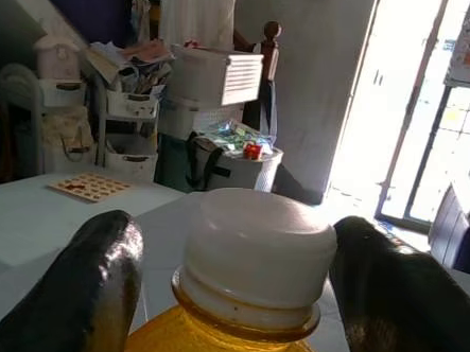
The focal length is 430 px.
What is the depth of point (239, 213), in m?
0.084
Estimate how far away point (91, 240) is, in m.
0.083
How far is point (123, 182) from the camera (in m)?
1.513
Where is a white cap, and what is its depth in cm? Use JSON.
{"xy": [260, 249], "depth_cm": 7.6}
